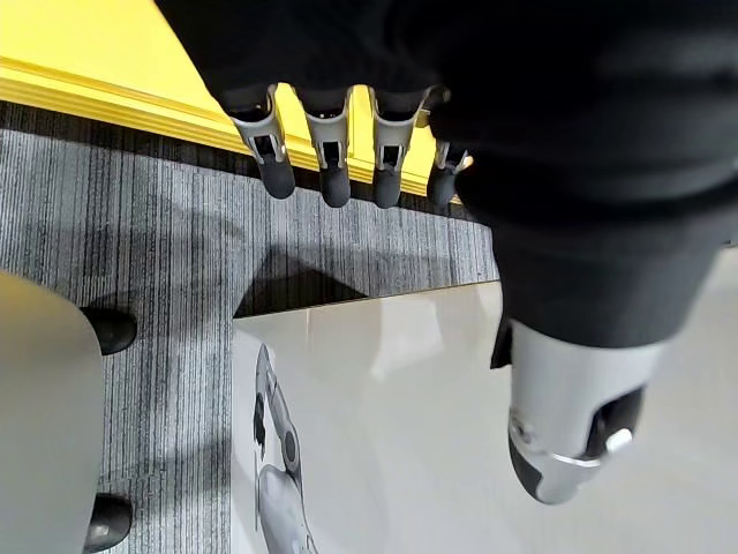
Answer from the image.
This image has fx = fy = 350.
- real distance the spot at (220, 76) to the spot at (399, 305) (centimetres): 12.3
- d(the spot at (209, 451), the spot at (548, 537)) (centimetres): 53.9
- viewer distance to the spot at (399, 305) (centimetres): 17.6
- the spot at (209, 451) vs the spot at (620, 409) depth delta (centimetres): 45.2
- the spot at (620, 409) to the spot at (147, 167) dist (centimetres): 62.4
